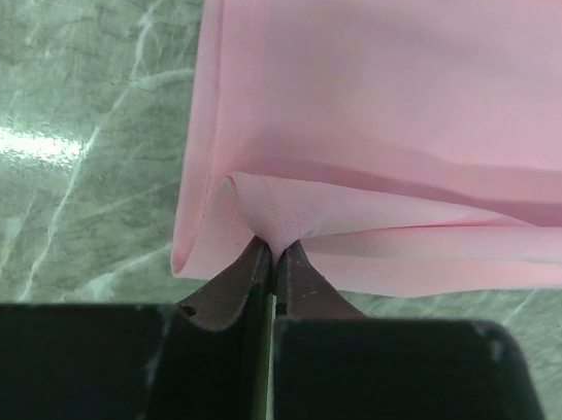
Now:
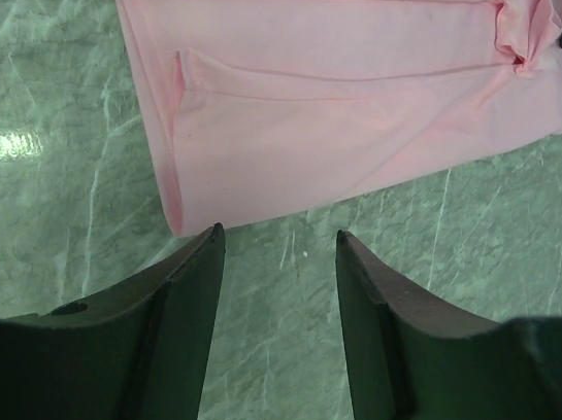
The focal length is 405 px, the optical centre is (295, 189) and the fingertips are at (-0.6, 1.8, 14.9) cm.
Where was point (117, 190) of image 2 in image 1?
[117, 162]
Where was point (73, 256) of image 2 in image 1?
[32, 226]
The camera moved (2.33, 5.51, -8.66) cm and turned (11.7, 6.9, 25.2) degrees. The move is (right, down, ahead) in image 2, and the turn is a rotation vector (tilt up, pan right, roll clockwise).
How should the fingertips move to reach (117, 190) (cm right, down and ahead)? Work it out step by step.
In image 1: (117, 162)
Lens distortion: small
Without the rotation = (117, 162) rotated by (-11.7, -6.9, -25.2) degrees = (76, 341)
Parallax in y = 341 − 190 = 151 px
Pixels from centre = 341 − 189 = 152 px
Depth = (focal length × move down − pixels from centre × move ahead) / parallax = (405 × 5.51 − 152 × (-8.66)) / 151 = (2231.55 − (-1316.32)) / 151 = 3547.87 / 151 = 23.5 cm
Right of the camera = (x − centre x) × depth / focal length = (117 − 295) × 23.5 / 405 = -10.3 cm
Down from the camera = (y − centre y) × depth / focal length = (190 − 189) × 23.5 / 405 = 0.1 cm
Offset = (right, down, depth) − fingertips = (-10.3, 0.1, 23.5) − (-0.6, 1.8, 14.9) = (-9.7, -1.7, 8.6) cm
Would the fingertips close on that exact spot? no
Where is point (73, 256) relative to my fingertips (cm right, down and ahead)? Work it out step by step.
In image 1: (32, 226)
Lens distortion: small
Without the rotation = (32, 226) rotated by (-11.7, -6.9, -25.2) degrees = (3, 459)
Parallax in y = 459 − 256 = 203 px
Pixels from centre = 459 − 189 = 270 px
Depth = (focal length × move down − pixels from centre × move ahead) / parallax = (405 × 5.51 − 270 × (-8.66)) / 203 = (2231.55 − (-2338.2)) / 203 = 4569.75 / 203 = 22.5 cm
Right of the camera ≈ -12.5 cm
Down from the camera ≈ 3.8 cm
Offset = (right, down, depth) − fingertips = (-12.5, 3.8, 22.5) − (-0.6, 1.8, 14.9) = (-11.9, 2.0, 7.6) cm
Would the fingertips close on that exact spot? no
